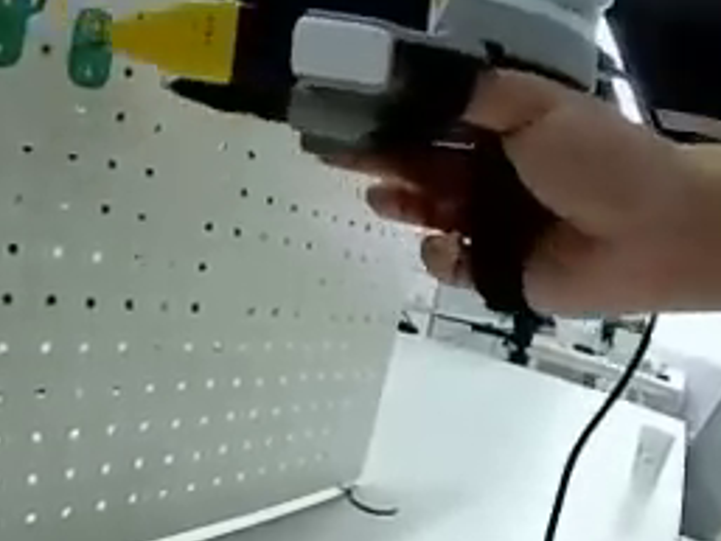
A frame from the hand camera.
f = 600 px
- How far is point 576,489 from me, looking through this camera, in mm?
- Approximately 770 millimetres.
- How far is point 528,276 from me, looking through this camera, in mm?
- Approximately 235 millimetres.
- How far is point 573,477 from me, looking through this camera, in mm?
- Approximately 816 millimetres.
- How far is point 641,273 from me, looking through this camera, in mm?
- Approximately 200 millimetres.
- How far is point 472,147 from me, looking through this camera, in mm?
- Approximately 249 millimetres.
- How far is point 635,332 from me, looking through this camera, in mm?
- Approximately 3762 millimetres.
